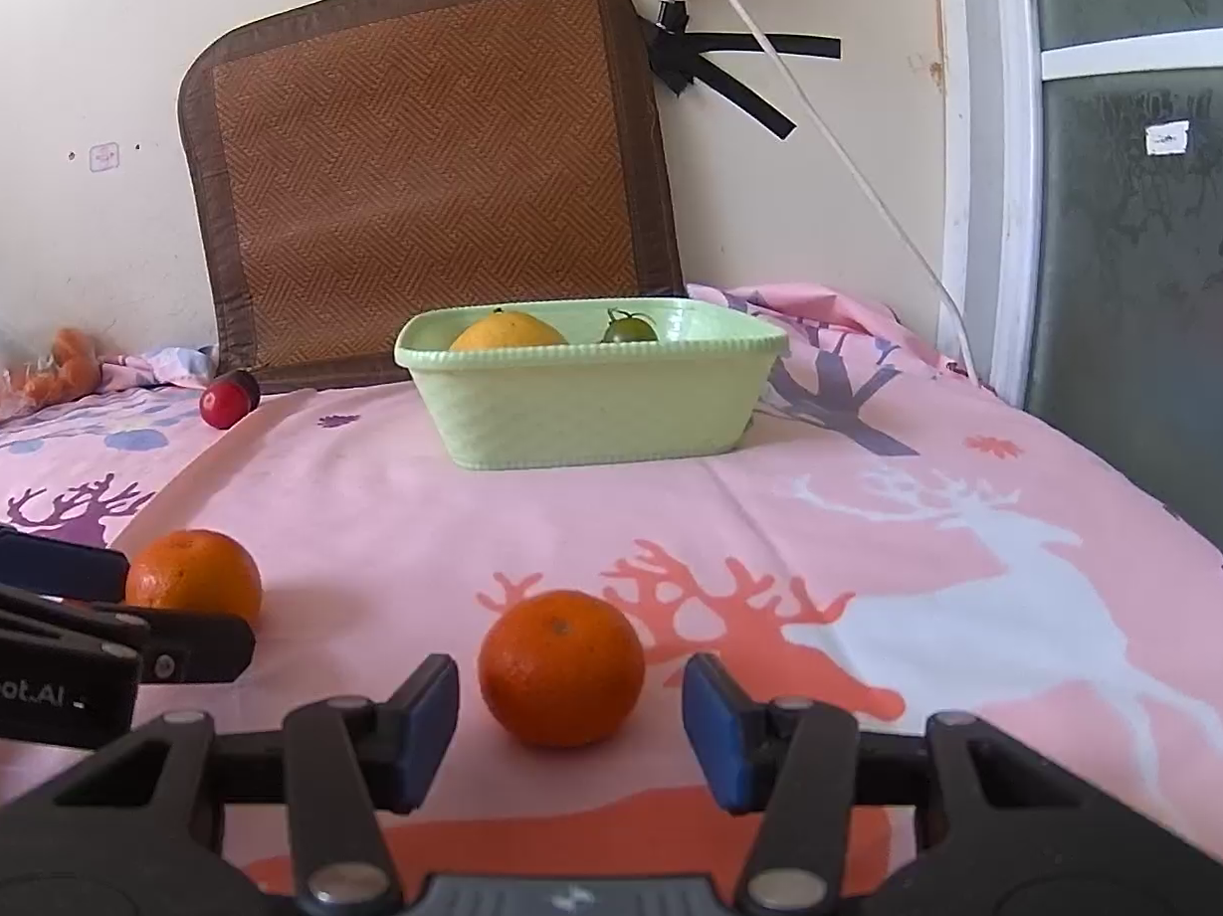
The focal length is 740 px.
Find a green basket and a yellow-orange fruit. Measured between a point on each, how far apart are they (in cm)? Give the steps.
Green basket: at (595, 413), depth ≈ 30.1 cm
Yellow-orange fruit: at (508, 331), depth ≈ 30.3 cm
Offset in the image plane ≈ 5.0 cm
Depth offset = 30.3 − 30.1 = 0.2 cm
Distance = √(offset in the image plane² + depth offset²) = √(5.0² + 0.2²) = 5.0 cm
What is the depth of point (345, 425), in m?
0.389
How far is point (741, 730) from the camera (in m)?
0.097
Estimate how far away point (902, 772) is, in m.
0.084
